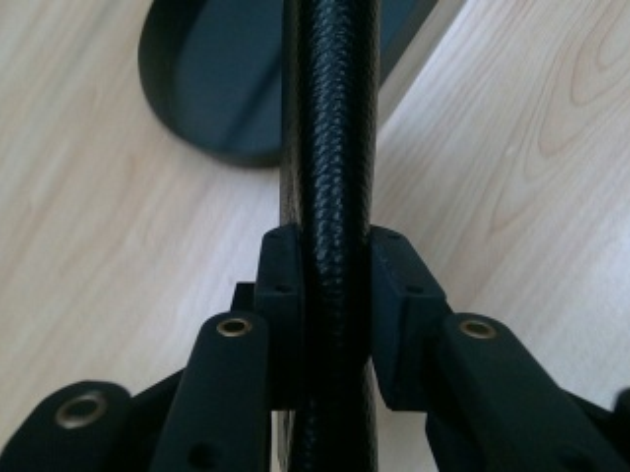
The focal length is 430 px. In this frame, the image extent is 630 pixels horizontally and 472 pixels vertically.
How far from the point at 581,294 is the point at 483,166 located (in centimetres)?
7.7

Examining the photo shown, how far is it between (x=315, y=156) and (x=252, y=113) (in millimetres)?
185

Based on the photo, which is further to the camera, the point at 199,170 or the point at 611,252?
the point at 199,170

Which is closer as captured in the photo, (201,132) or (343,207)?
(343,207)

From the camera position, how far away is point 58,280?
0.29m

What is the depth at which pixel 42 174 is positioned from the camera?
306 millimetres

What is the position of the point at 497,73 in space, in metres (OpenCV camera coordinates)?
(0.097, -0.087, 0.233)

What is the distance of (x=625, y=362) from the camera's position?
20.1 centimetres

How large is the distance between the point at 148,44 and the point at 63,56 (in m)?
0.11

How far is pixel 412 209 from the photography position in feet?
0.77

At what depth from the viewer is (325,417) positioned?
0.09 m

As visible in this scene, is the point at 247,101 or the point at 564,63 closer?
the point at 564,63

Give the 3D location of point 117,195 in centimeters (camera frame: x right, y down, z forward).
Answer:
(-13.7, -2.8, 28.6)

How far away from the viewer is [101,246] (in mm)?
284

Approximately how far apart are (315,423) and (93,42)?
1.105 feet

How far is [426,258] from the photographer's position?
9.03 inches

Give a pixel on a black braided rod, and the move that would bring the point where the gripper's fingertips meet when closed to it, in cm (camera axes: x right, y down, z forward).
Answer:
(329, 126), offset (0.0, -3.1, -1.7)

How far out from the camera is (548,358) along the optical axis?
20.9cm
